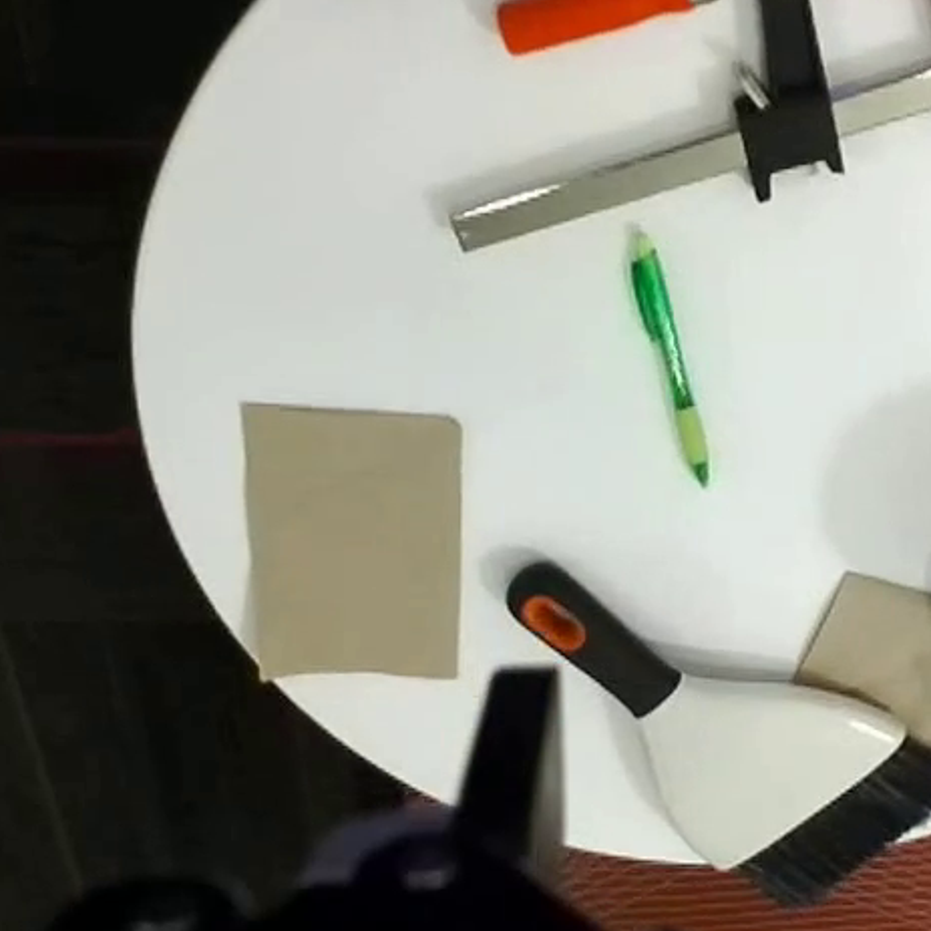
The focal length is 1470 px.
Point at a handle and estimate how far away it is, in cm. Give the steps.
Position in the image: (553, 604)
Opposite edges: (517, 574), (661, 702)
Size in pixels = √((661 - 517)² + (702 - 574)²) = 193 px
Real size ≈ 10.2 cm
Distance from the camera = focal length · real size / size in pixels = 1470 · 10.2 / 193 = 77.7 cm
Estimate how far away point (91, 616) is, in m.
1.688
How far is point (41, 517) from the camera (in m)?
1.608
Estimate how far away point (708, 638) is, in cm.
79.8
